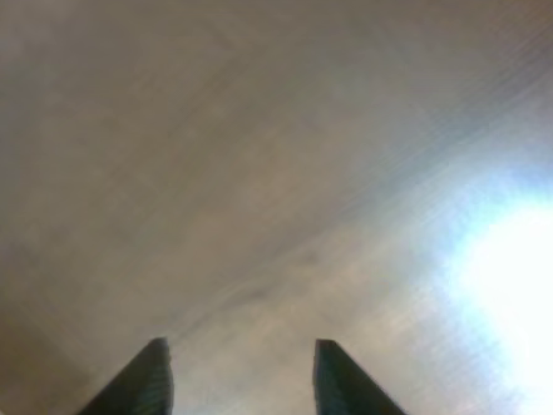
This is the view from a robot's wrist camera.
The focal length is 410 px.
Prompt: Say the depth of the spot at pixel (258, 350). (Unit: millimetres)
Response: 348 millimetres

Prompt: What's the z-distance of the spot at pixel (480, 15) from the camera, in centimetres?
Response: 29.1 centimetres

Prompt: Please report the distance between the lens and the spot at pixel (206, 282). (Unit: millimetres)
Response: 336 millimetres

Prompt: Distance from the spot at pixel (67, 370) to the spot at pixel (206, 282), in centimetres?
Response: 16.1 centimetres

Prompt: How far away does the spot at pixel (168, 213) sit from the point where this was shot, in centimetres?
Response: 32.4 centimetres

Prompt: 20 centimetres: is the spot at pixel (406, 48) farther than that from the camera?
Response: yes

